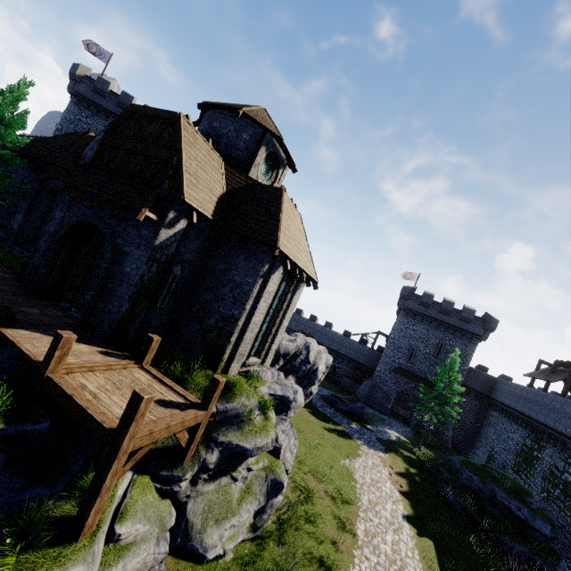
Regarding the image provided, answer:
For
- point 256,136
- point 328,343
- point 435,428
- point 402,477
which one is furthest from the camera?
point 328,343

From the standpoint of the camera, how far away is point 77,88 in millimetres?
32000

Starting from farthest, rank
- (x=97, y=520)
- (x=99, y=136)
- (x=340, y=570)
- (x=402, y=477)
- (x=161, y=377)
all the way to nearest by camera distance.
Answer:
(x=402, y=477) > (x=99, y=136) > (x=340, y=570) > (x=161, y=377) > (x=97, y=520)

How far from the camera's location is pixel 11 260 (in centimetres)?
1423

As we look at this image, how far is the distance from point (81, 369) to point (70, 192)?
28.2ft

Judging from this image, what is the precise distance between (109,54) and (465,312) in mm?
53901

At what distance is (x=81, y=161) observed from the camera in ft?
41.3

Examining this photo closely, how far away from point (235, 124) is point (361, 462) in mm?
22760

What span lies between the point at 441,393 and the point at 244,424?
85.9ft

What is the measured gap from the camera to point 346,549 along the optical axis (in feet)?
37.7

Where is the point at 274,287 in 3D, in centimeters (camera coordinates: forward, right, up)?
(1326, -52, -10)

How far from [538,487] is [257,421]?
2601cm

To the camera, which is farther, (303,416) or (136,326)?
(303,416)

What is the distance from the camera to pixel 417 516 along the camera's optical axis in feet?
54.5

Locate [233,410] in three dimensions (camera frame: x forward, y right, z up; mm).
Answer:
(10328, -1888, -4535)

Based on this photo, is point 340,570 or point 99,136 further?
point 99,136

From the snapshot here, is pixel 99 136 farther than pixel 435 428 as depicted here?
No

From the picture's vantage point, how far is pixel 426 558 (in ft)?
43.9

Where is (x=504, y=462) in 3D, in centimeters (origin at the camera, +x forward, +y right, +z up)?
(2811, 2157, -1744)

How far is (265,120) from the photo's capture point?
15.5 meters

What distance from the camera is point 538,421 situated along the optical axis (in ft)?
80.9

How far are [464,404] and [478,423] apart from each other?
2.54m

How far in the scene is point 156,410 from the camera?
7812 mm
